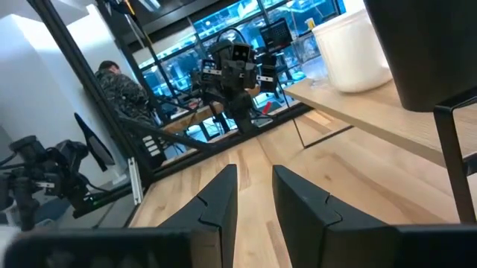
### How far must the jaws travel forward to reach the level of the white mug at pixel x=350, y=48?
I'd say 18.8 centimetres.

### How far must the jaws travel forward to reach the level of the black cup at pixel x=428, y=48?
I'd say 8.4 centimetres.

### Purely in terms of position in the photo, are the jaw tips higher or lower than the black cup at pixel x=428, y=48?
The jaw tips are lower in the photo.

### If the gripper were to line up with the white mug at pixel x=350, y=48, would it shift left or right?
That's right.

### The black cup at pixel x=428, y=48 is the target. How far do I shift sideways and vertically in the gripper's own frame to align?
Aligning the claw with the black cup at pixel x=428, y=48 in gripper coordinates takes 12.4 centimetres right and 5.2 centimetres up.

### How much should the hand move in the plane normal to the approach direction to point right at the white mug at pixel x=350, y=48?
Aligning the claw with the white mug at pixel x=350, y=48 in the gripper's own frame takes 11.3 centimetres right and 5.0 centimetres up.

